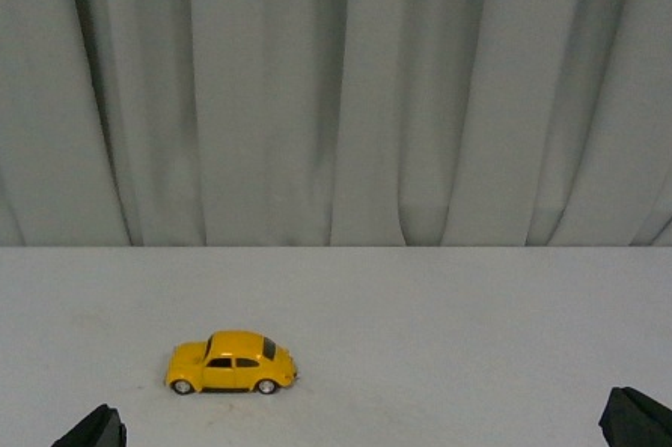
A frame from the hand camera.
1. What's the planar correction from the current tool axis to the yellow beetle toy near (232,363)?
Move 5.3 centimetres to the left and 22.2 centimetres down.
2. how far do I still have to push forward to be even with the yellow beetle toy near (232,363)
Around 29.2 centimetres to go.
